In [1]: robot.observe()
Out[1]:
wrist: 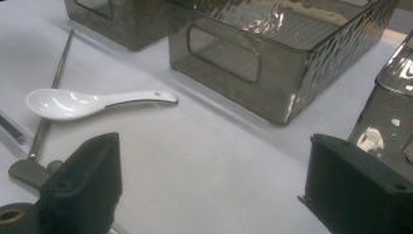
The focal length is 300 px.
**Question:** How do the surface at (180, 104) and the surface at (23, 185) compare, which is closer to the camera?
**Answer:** the surface at (23, 185)

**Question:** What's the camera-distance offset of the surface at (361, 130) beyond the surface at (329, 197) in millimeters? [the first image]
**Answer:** 126 millimeters

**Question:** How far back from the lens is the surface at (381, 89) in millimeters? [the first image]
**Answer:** 193 millimeters

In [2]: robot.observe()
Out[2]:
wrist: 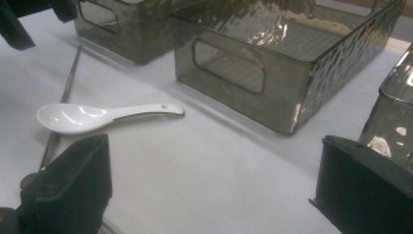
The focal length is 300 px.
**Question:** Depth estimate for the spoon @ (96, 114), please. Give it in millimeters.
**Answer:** 286 millimeters

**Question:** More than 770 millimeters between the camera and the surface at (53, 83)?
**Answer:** no

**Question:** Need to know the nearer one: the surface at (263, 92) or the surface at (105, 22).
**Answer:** the surface at (263, 92)

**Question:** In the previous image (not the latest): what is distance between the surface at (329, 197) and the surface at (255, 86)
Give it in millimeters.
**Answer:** 184 millimeters

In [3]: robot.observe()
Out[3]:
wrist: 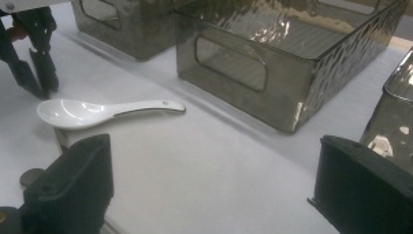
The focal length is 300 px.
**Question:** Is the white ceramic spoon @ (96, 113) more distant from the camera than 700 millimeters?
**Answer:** no

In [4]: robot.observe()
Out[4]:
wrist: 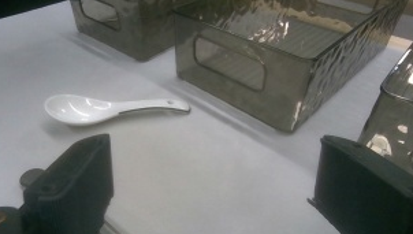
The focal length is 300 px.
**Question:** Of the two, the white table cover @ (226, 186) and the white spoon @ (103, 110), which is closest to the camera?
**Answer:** the white table cover

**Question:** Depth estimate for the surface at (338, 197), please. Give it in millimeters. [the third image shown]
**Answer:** 90 millimeters

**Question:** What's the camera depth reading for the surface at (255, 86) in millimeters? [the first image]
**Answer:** 267 millimeters

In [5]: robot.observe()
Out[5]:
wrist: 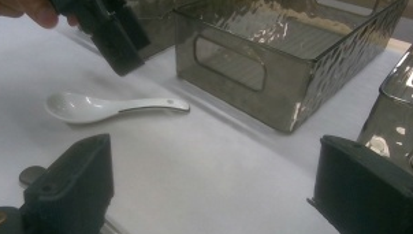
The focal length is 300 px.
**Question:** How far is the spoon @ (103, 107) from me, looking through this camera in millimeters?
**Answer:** 297 millimeters

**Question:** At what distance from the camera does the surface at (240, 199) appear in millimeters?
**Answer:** 221 millimeters

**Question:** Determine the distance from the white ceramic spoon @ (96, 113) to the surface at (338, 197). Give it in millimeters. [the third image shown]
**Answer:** 243 millimeters

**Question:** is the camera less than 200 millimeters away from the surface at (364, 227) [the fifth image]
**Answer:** yes

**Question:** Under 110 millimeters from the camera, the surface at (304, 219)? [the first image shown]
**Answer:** no

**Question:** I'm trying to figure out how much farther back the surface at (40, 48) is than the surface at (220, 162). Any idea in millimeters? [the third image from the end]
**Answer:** 44 millimeters

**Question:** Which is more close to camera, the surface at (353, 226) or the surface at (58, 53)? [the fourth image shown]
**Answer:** the surface at (353, 226)

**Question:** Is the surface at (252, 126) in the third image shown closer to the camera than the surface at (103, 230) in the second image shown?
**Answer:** no

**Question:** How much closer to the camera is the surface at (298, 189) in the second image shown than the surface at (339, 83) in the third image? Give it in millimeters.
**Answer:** 82 millimeters

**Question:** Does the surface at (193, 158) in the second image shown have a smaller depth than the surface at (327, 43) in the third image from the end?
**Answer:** yes

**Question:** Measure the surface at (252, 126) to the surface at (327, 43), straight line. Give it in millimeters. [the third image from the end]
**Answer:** 215 millimeters

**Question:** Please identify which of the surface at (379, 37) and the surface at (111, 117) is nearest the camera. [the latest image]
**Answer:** the surface at (111, 117)

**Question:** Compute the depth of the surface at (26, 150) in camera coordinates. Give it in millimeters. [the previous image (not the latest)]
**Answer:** 248 millimeters

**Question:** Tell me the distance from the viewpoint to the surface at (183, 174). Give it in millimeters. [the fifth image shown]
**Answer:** 236 millimeters

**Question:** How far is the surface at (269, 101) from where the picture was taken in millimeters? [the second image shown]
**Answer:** 266 millimeters

